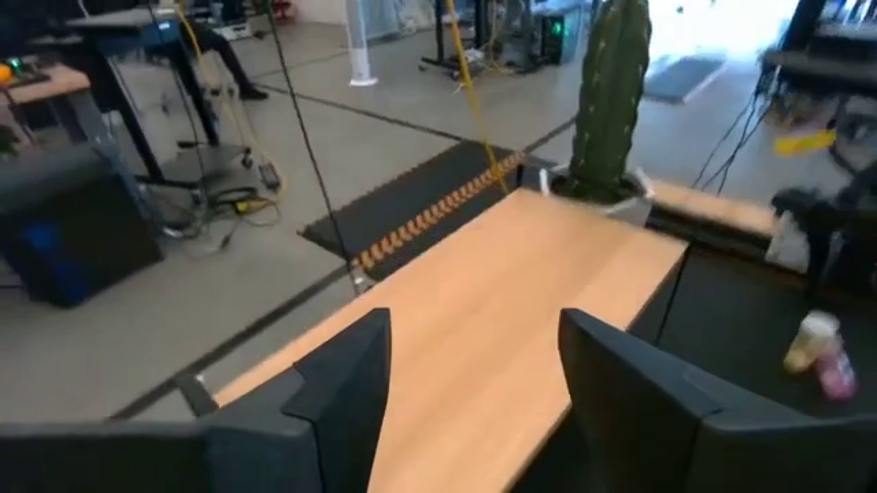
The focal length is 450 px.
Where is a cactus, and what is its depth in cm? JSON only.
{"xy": [617, 56], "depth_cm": 46.0}
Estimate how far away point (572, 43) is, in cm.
469.7
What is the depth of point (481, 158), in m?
2.96
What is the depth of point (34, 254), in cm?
181.7
